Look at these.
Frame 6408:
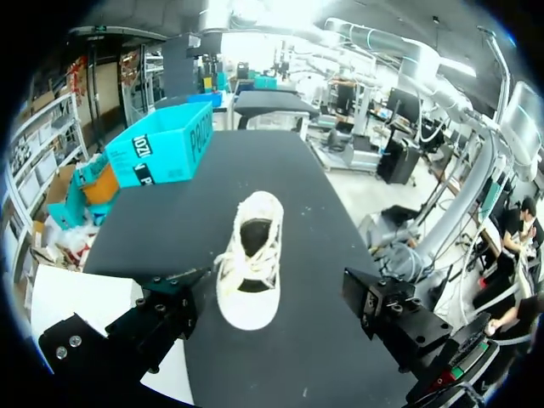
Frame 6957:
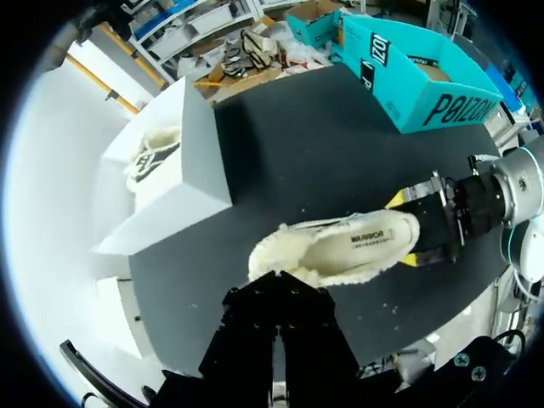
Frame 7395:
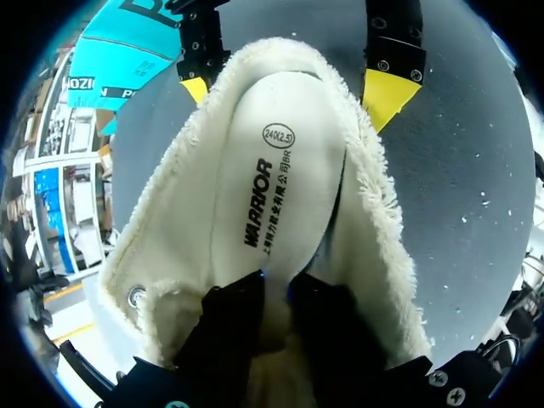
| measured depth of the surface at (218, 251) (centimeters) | 9.6 |
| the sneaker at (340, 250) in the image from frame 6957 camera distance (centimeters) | 24.3 |
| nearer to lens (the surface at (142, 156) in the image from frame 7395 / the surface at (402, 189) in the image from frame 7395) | surface at (402, 189) in the image from frame 7395 |
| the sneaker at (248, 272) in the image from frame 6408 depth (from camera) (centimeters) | 22.8 |
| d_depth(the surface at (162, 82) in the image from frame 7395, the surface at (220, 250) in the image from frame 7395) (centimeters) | 6.1 |
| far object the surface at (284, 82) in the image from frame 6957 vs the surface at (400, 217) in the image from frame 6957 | surface at (284, 82) in the image from frame 6957 |
